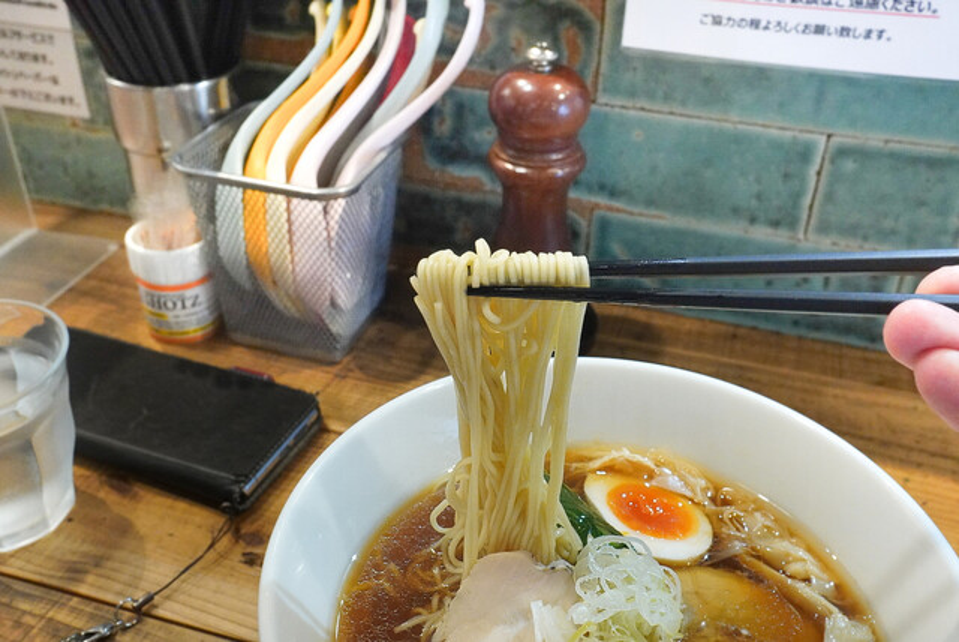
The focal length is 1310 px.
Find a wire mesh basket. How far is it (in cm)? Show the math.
Pixel: (292, 249)
Opposite edges: (188, 144), (364, 321)
Size in the image = sqrt((364 - 188)^2 + (321 - 144)^2) = 250 px
Real size ≈ 12.1 cm
Depth = focal length * real size / size in the image = 1310 * 12.1 / 250 = 63.4 cm
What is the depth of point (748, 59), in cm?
62.5
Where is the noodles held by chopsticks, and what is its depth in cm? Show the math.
Pixel: (504, 399)
Opposite edges: (501, 252), (510, 549)
Size in the image = sqrt((510 - 501)^2 + (549 - 252)^2) = 297 px
Real size ≈ 11.2 cm
Depth = focal length * real size / size in the image = 1310 * 11.2 / 297 = 49.4 cm
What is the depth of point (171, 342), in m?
0.663
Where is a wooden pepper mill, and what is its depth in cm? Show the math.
Pixel: (538, 156)
Opposite edges: (532, 48), (580, 351)
Size in the image = sqrt((580 - 532)^2 + (351 - 48)^2) = 307 px
Real size ≈ 14.4 cm
Depth = focal length * real size / size in the image = 1310 * 14.4 / 307 = 61.4 cm
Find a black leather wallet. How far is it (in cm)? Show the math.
Pixel: (185, 422)
Opposite edges: (71, 386), (295, 452)
Size in the image = sqrt((295 - 71)^2 + (452 - 386)^2) = 234 px
Real size ≈ 10.5 cm
Depth = focal length * real size / size in the image = 1310 * 10.5 / 234 = 58.8 cm
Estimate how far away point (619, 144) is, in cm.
66.9
